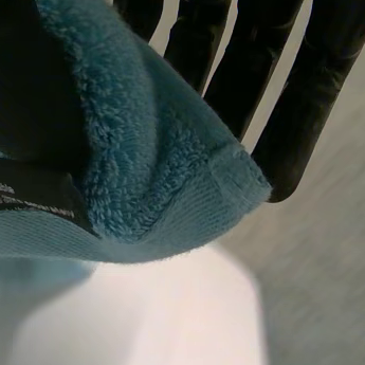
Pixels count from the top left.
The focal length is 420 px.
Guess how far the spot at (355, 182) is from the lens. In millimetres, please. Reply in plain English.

In this image, the depth of the spot at (355, 182) is roughly 660 mm.

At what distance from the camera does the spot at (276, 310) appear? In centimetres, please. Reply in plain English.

Seen from the camera, the spot at (276, 310) lies at a depth of 74.0 cm.

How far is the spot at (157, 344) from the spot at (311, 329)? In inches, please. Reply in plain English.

The estimated distance from the spot at (311, 329) to the spot at (157, 344) is 17.2 in.

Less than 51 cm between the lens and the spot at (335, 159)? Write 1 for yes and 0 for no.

0

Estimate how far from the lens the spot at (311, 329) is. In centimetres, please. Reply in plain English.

The distance between the lens and the spot at (311, 329) is 74.3 cm.

